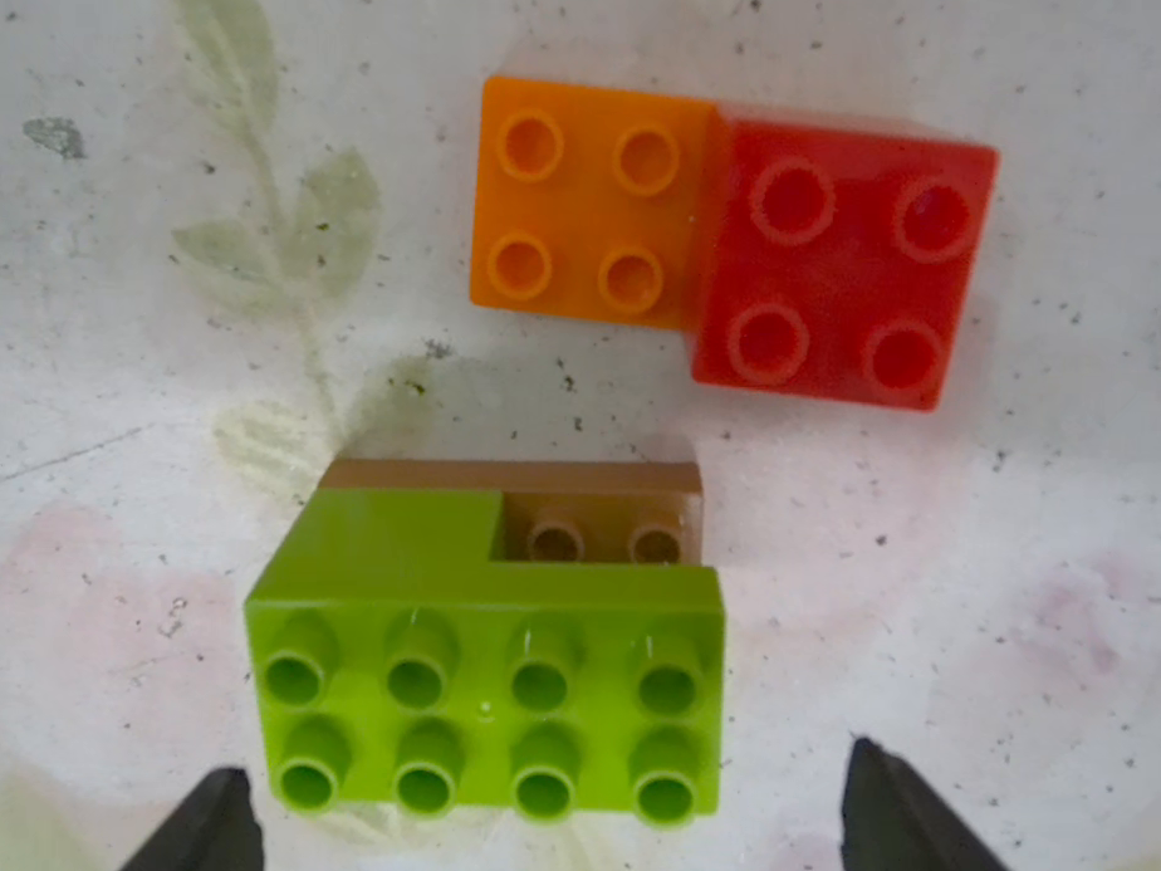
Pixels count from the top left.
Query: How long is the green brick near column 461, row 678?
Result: 2.4 inches
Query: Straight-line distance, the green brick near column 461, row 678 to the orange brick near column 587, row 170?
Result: 2.6 inches
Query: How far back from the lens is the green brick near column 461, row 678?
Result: 4.4 inches
